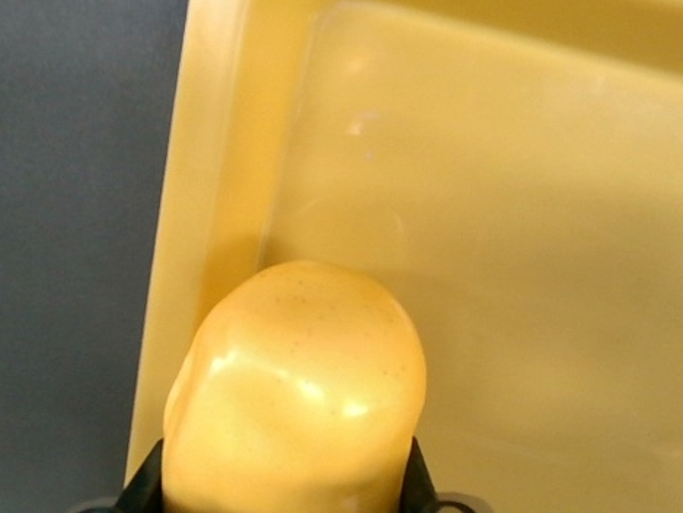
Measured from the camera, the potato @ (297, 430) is 118 millimeters away.
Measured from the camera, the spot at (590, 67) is 155 millimeters away.
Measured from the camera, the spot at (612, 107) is 158 millimeters away.
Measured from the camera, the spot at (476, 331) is 179 millimeters away.
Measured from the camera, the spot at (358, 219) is 170 millimeters away.
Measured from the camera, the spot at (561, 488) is 194 millimeters away.
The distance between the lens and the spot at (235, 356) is 123 millimeters.
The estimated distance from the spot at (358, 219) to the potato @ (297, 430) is 72 millimeters.
